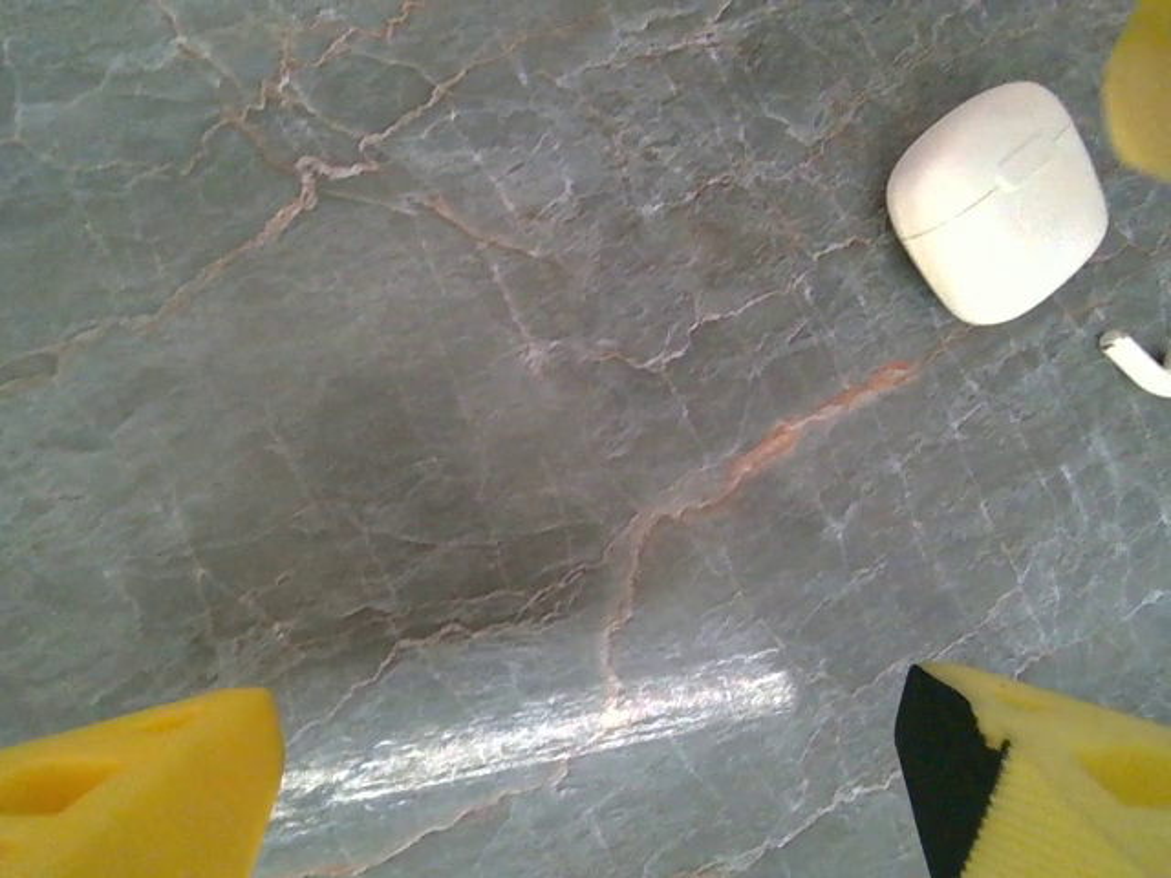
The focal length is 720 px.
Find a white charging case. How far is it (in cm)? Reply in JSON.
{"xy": [994, 196], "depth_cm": 14.8}
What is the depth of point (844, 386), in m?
0.163
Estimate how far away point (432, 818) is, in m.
0.141
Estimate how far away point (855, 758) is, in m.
0.166
